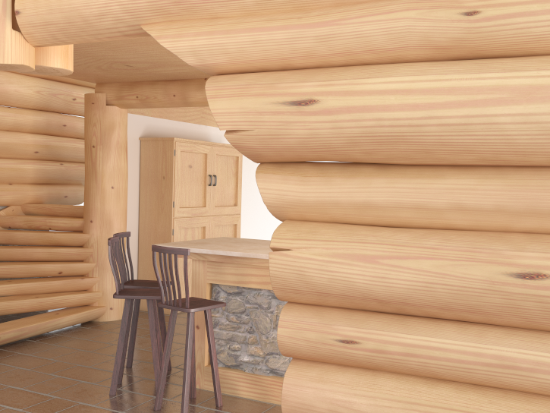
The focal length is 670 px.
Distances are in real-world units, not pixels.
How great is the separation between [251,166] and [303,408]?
8768 mm

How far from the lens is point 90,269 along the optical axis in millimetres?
8608

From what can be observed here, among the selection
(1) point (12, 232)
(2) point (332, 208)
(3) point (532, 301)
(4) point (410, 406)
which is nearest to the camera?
(3) point (532, 301)

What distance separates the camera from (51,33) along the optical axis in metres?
4.53

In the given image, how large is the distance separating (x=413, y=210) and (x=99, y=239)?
19.7 feet

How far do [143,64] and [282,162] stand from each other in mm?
3787

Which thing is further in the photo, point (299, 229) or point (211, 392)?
point (211, 392)

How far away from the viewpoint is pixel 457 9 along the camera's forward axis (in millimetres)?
3222

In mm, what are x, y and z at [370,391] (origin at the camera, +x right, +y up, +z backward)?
(487, -941, -3415)

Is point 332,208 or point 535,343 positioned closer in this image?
point 535,343

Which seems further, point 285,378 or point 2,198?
point 2,198

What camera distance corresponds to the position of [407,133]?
3.26 m

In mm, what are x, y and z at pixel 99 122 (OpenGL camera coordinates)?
(-2236, 1065, -8580)

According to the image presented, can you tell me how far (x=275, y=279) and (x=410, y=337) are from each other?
786mm

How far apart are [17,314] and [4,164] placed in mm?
1984

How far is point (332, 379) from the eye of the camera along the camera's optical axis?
11.6ft

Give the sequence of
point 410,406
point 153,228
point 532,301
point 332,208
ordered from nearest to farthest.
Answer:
1. point 532,301
2. point 410,406
3. point 332,208
4. point 153,228

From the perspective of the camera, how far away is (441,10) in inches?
128

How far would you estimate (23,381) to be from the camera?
19.7 ft

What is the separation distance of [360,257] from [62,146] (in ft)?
23.8

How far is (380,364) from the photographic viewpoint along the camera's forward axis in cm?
341

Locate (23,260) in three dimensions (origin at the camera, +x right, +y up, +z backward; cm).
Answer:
(-315, -67, -845)

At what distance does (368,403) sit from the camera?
340cm
